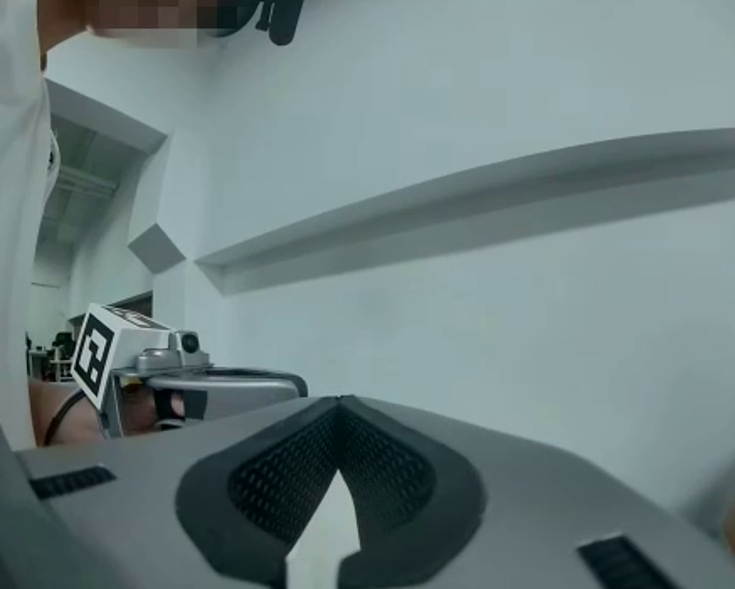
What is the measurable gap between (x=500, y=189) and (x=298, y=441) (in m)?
0.760

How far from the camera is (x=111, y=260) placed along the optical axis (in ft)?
5.778

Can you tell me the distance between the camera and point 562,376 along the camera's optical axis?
21.74 inches

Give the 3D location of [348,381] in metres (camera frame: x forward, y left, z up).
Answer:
(0.776, 0.055, -0.272)

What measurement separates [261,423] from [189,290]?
1.150 m

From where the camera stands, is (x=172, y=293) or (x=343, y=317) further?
(x=172, y=293)

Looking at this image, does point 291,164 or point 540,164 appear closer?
point 540,164

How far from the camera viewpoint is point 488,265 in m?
0.652

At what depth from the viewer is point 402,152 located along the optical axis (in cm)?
63.3

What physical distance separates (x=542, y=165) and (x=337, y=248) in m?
0.640

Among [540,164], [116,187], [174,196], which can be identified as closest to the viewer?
[540,164]

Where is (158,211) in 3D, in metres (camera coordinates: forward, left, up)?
(0.830, 0.884, 0.341)

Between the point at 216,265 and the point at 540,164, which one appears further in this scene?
the point at 216,265

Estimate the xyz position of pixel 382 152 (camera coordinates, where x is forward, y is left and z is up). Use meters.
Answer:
(0.660, -0.049, 0.407)

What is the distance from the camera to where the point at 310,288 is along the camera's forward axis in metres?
0.863

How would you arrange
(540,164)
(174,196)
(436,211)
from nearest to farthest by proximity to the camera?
1. (540,164)
2. (436,211)
3. (174,196)

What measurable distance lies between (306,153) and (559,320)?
91.2cm

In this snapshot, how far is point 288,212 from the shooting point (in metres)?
0.768

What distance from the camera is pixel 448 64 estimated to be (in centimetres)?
60.7

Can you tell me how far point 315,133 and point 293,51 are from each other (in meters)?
0.696

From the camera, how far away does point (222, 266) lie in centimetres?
107.5

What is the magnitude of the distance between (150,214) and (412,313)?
1174 millimetres

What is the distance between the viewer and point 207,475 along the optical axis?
1.84 inches
